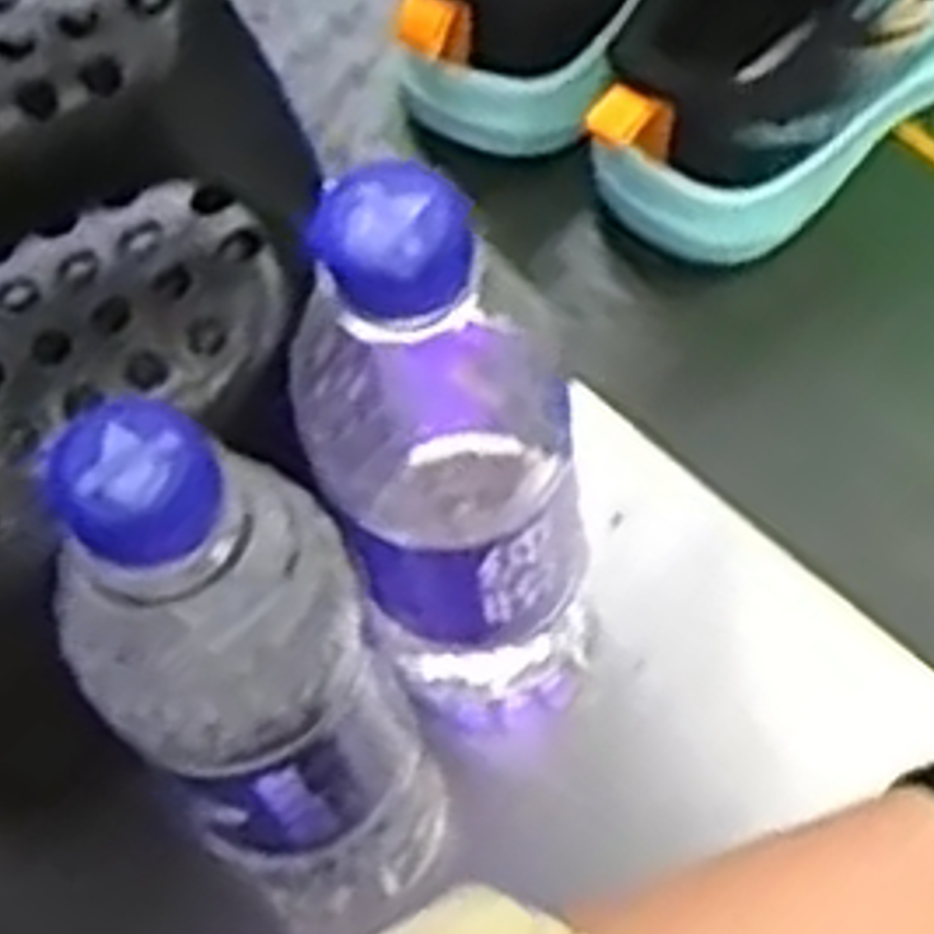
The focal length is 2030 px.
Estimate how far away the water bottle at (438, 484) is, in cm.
51.5
